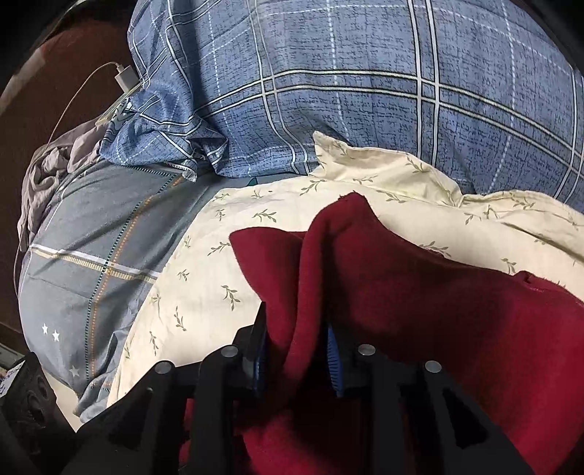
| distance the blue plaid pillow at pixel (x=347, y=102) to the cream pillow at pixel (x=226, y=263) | 17.4 centimetres |
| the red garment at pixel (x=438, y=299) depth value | 9.8 centimetres |
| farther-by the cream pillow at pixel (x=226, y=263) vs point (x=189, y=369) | 12.0 centimetres |
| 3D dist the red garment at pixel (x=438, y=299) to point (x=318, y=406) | 7.9 centimetres |
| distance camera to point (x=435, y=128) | 13.2 centimetres |
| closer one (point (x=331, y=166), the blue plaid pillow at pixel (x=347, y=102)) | The blue plaid pillow at pixel (x=347, y=102) |
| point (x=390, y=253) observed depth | 11.8 centimetres |
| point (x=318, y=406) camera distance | 8.0 centimetres |
